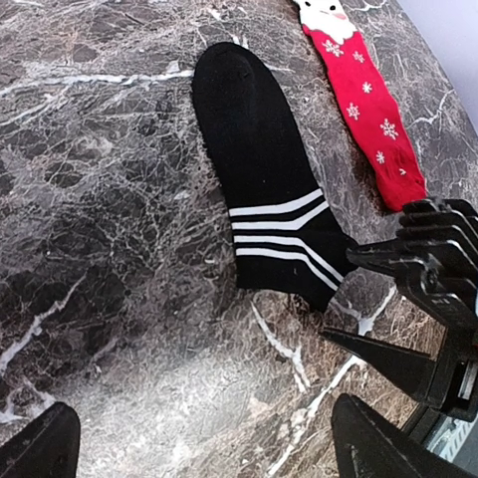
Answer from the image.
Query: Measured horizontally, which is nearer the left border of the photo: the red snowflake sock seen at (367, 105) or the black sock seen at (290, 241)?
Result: the black sock
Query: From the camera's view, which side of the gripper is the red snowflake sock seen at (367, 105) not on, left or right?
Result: left
